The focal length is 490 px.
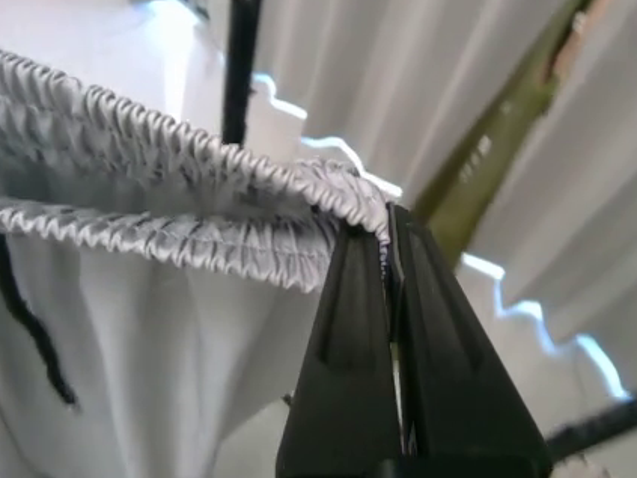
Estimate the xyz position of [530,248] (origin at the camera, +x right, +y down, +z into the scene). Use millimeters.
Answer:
(578, 24, 1300)

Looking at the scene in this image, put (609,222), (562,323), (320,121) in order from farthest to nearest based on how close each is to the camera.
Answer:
(320,121)
(562,323)
(609,222)

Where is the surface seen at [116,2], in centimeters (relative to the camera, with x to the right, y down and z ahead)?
(-77.0, -90.7, 188.4)

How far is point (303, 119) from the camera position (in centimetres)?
169.6

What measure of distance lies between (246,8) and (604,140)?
80.8 centimetres

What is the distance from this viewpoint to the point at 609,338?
4.224ft

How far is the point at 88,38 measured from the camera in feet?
5.65

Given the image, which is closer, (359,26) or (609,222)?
(609,222)

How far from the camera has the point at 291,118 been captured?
1.70 metres

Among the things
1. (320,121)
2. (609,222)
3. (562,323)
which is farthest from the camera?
(320,121)

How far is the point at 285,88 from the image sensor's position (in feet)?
5.58

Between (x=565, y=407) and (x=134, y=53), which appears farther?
(x=134, y=53)

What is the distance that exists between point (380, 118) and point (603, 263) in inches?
28.82

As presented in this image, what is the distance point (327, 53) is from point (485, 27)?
50.0cm

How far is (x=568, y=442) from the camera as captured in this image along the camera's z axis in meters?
0.63

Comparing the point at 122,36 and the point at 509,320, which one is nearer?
the point at 509,320

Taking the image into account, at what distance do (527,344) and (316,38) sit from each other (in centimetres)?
109.0

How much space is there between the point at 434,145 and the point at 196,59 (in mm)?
955

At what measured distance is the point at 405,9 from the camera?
122.8 centimetres

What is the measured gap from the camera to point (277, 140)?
161.9 centimetres

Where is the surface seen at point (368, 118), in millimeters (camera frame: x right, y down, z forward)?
(157, -376, 1514)

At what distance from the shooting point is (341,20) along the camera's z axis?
4.469 feet

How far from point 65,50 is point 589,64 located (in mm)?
1590
